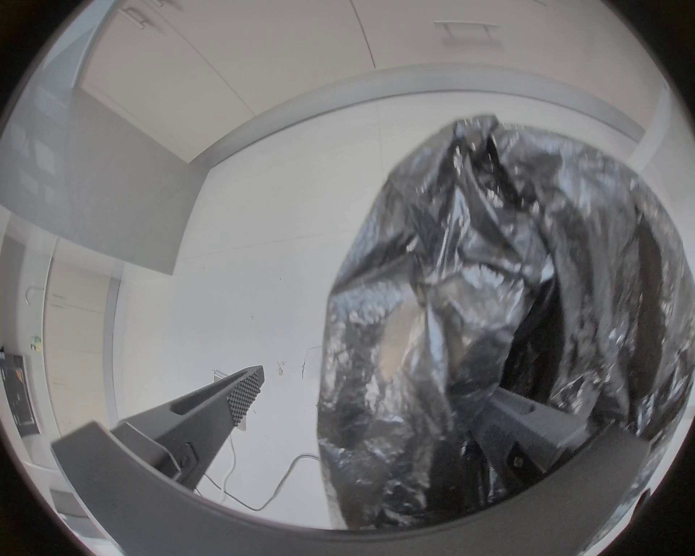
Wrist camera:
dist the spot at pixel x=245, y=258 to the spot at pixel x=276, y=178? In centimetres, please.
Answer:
around 23.8 cm
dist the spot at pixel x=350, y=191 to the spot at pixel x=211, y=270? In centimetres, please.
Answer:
around 43.4 cm
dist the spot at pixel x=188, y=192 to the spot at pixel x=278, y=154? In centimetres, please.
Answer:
around 46.5 cm
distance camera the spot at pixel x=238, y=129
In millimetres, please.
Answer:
around 491 mm
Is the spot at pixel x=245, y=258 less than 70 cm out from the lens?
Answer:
yes
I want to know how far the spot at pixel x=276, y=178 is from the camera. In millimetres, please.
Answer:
around 465 mm
